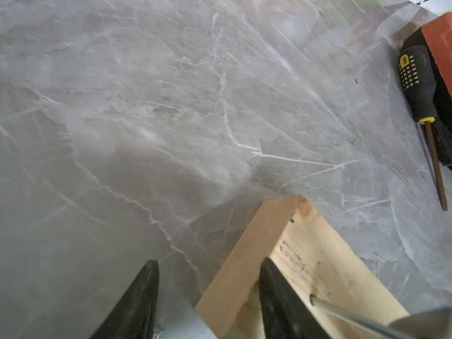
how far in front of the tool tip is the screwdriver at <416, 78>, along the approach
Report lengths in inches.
8.2
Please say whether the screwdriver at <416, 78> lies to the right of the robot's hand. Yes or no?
Yes
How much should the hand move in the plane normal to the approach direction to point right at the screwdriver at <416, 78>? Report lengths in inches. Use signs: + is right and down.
[10.2, -1.9]
